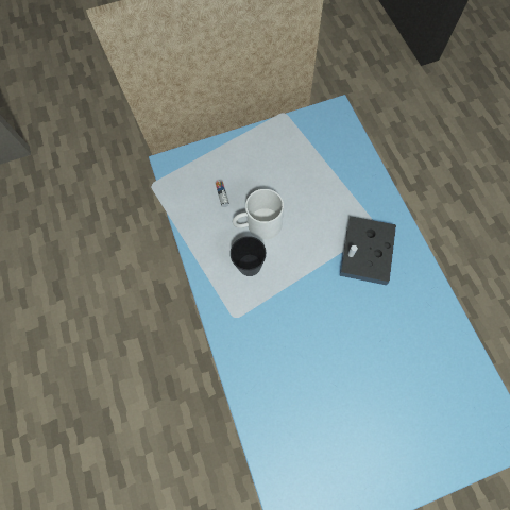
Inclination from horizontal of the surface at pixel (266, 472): 0 deg
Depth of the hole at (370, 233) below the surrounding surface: 0.02 metres
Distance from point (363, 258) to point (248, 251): 0.27 metres
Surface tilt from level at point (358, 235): 0 deg
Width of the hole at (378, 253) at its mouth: 0.02 metres
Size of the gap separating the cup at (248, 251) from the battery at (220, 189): 0.13 metres
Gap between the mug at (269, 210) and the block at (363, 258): 0.16 metres
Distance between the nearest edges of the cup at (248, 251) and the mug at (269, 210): 0.03 metres
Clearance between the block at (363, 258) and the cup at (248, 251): 0.18 metres
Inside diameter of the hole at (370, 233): 0.02 metres
